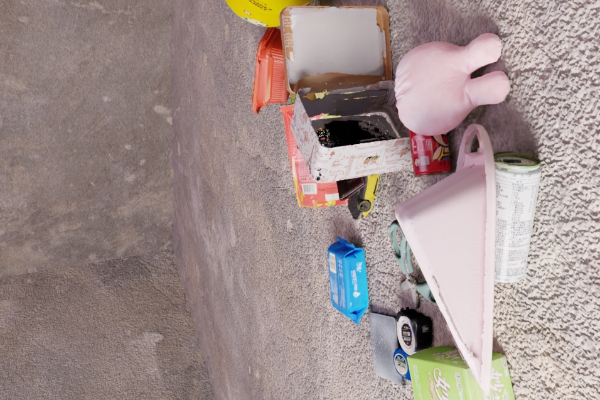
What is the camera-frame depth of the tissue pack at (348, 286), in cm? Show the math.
Opposite edges: (345, 239), (351, 319)
Real size across the line of sight: about 15.5 cm
Size in the image = sqrt((351 - 345)^2 + (319 - 239)^2) = 80 px
Focal length: about 580 px
Depth = focal length * real size / size in the image = 580 * 15.5 / 80 = 112.4 cm
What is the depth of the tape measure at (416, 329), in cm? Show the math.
Opposite edges: (409, 308), (409, 355)
Real size across the line of sight: about 7.6 cm
Size in the image = 355 - 308 = 47 px
Depth = focal length * real size / size in the image = 580 * 7.6 / 47 = 93.8 cm
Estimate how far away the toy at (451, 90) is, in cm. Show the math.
Opposite edges: (394, 84), (510, 84)
Real size across the line of sight: about 14.6 cm
Size in the image = 510 - 394 = 116 px
Depth = focal length * real size / size in the image = 580 * 14.6 / 116 = 73.0 cm
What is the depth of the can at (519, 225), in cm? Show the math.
Opposite edges: (517, 152), (518, 281)
Real size across the line of sight: about 15.1 cm
Size in the image = sqrt((518 - 517)^2 + (281 - 152)^2) = 129 px
Depth = focal length * real size / size in the image = 580 * 15.1 / 129 = 67.9 cm
